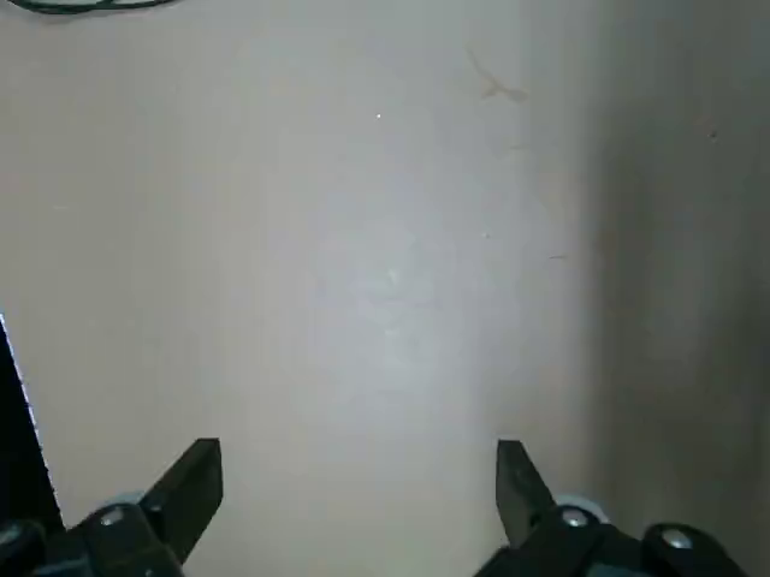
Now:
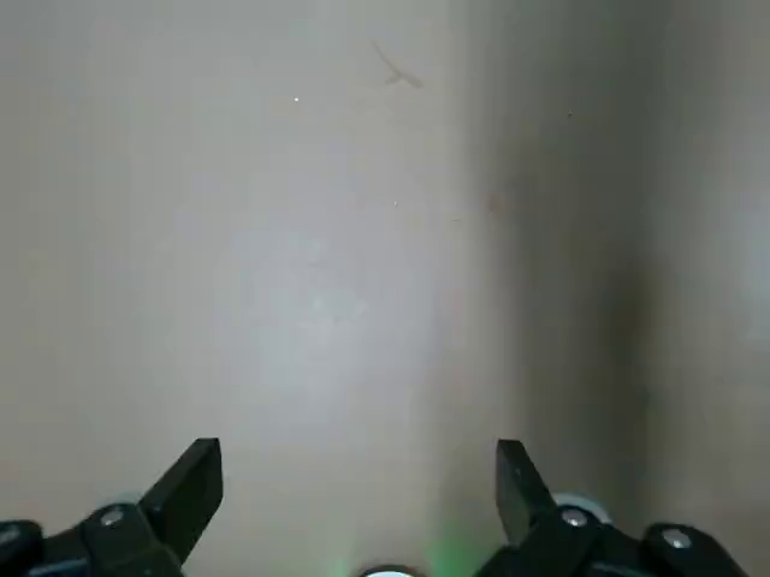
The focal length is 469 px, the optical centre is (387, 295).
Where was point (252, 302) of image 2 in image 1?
[317, 323]
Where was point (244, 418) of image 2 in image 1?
[303, 437]
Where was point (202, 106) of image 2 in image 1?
[279, 115]
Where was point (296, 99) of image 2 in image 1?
[378, 110]
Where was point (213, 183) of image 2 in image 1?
[286, 197]
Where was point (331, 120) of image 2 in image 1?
[414, 136]
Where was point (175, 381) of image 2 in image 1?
[238, 392]
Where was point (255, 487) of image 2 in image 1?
[309, 505]
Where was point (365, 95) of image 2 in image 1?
[455, 109]
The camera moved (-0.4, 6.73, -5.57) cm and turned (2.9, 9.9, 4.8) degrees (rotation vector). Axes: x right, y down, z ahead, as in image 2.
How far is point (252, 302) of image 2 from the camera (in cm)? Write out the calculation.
In image 1: (317, 323)
Lens distortion: small
Corrected for the turn = (317, 323) rotated by (-2.9, -9.9, -4.8) degrees = (234, 358)
Shift in y = 358 - 302 = 56 px
Pixels from centre = 358 - 295 = 63 px
Depth = (focal length * move down - pixels from centre * move ahead) / shift = (469 * 6.73 - 63 * (-5.57)) / 56 = (3156.37 - (-350.91)) / 56 = 3507.28 / 56 = 62.6 cm
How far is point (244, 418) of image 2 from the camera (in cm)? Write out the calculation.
In image 1: (303, 437)
Lens distortion: small
Corrected for the turn = (303, 437) rotated by (-2.9, -9.9, -4.8) degrees = (228, 481)
Shift in y = 481 - 418 = 63 px
Pixels from centre = 481 - 295 = 186 px
Depth = (focal length * move down - pixels from centre * move ahead) / shift = (469 * 6.73 - 186 * (-5.57)) / 63 = (3156.37 - (-1036.02)) / 63 = 4192.39 / 63 = 66.5 cm
